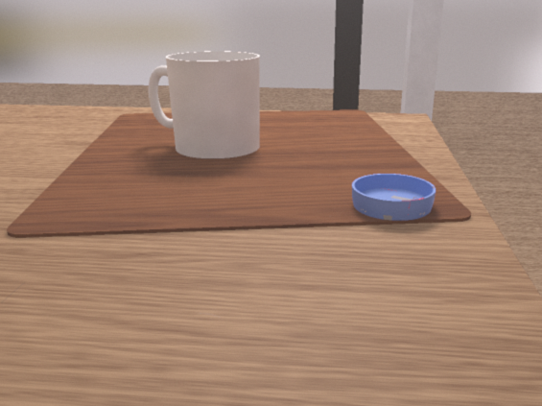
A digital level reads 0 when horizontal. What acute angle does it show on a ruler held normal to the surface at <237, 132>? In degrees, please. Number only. 1
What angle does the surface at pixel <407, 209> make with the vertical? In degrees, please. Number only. 5
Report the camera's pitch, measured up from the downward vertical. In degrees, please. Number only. 69
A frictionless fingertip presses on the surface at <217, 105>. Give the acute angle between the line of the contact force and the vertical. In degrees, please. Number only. 89
